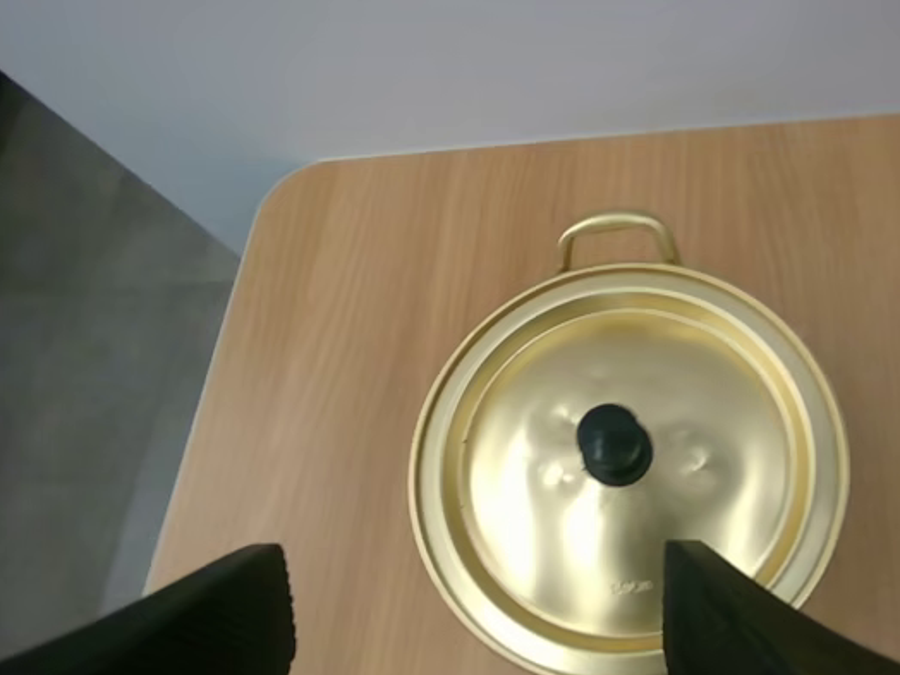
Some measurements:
Q1. The shallow golden metal lid at [522, 483] needs to end up where the black knob at [617, 452] is; how far left/right, up/down and forward/back should it go by the camera's axes? A rough figure will do.
A1. Right: 3 cm, up: 2 cm and back: 3 cm

Q2. Please state how far the shallow golden metal lid at [522, 483] has to travel left/right, up/down and forward/back, in directions relative to the camera, to get to the looped golden handle at [614, 220]. A rough figure will do.
A2. Right: 4 cm, up: 11 cm and forward: 1 cm

Q3. Is the black knob narrower than 5 cm or not?
A3. Yep

